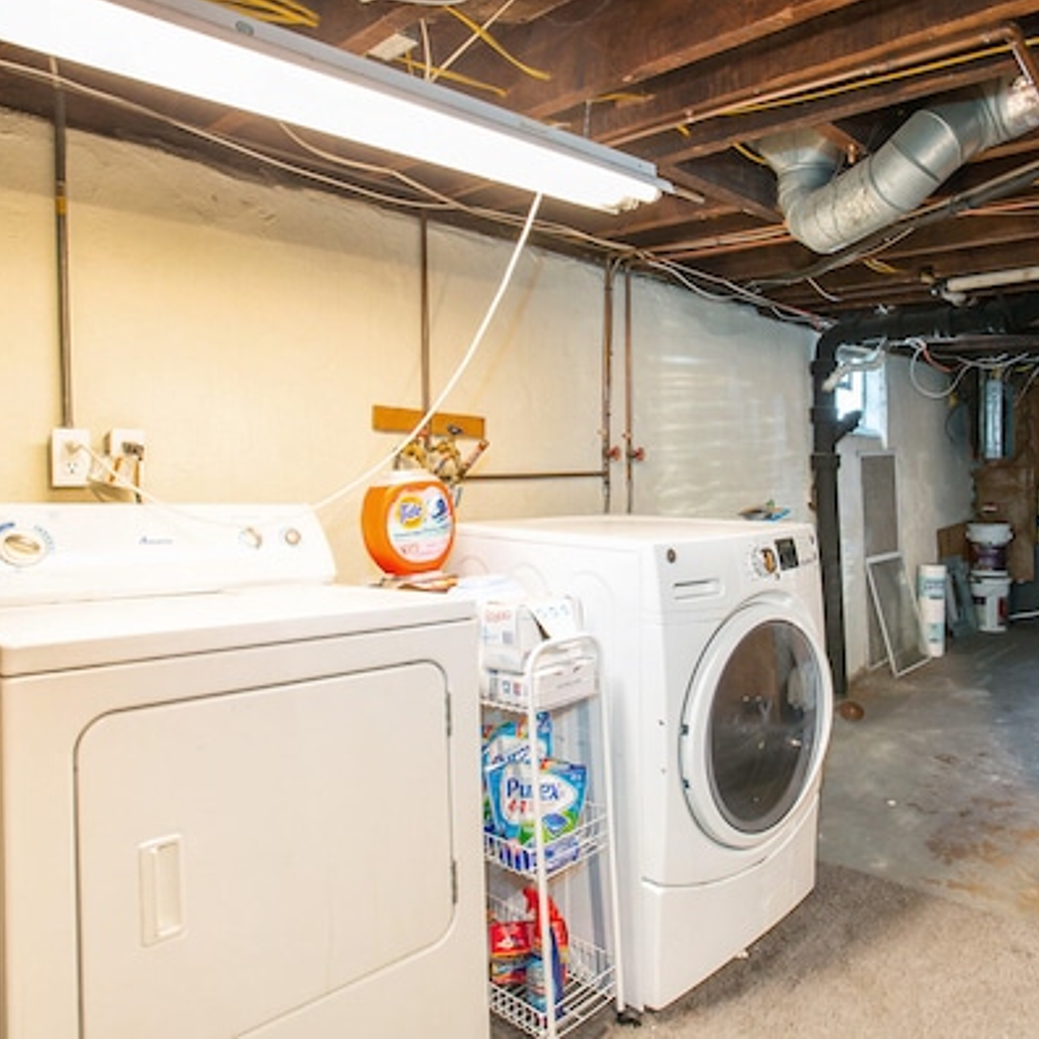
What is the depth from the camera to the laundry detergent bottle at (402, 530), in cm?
212.1
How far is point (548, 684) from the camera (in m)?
1.855
